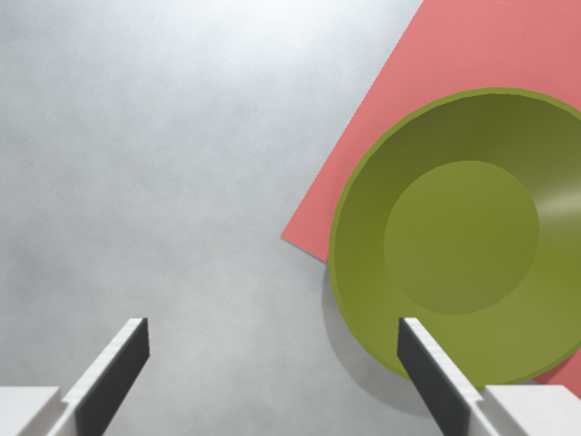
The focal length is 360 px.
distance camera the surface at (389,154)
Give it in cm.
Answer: 17.2
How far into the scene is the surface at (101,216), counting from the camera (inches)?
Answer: 7.4
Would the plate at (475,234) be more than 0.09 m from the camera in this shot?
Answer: yes
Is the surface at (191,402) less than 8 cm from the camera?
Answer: no
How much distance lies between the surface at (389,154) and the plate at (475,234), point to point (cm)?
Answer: 7.1
